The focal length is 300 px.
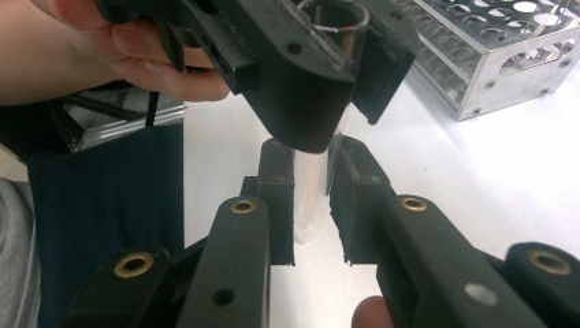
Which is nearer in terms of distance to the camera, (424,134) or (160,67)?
(160,67)

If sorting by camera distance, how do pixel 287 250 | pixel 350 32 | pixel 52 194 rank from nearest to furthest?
pixel 350 32 < pixel 287 250 < pixel 52 194

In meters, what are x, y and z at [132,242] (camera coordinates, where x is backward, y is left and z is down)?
(-0.318, 0.170, 0.085)

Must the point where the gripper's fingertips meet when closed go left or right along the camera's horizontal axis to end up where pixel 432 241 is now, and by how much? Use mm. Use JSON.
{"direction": "right", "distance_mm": 20}

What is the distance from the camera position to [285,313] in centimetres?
20.1

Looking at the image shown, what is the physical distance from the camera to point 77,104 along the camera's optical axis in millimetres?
1291

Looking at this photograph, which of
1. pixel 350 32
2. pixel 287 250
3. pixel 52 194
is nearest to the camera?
pixel 350 32

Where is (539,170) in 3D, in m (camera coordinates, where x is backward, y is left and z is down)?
(-0.238, -0.202, 0.005)

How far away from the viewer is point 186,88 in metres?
0.15

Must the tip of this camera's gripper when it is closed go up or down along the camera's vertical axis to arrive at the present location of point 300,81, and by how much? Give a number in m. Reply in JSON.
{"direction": "up", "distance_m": 0.021}

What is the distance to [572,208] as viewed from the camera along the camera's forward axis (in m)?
0.22

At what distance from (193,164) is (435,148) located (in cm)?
22.8

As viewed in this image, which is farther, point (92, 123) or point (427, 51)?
point (92, 123)

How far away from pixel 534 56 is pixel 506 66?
21 millimetres

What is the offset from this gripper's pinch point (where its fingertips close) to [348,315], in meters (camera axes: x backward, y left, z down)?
(-0.082, -0.030, 0.093)

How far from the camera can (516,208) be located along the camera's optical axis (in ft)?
0.73

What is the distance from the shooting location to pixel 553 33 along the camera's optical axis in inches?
8.89

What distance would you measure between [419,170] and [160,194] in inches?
10.85

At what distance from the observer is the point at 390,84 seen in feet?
0.21

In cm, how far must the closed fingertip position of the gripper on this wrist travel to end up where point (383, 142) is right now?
18.4

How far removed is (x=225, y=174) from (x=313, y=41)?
0.23 meters

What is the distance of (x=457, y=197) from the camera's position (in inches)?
9.21

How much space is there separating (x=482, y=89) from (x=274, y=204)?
25.5 centimetres

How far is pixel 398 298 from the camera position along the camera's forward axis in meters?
0.07

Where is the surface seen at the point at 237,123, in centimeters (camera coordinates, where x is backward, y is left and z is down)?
(-31.9, 5.6, -4.3)

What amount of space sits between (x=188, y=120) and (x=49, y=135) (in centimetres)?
26.2

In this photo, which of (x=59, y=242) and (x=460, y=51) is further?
(x=59, y=242)
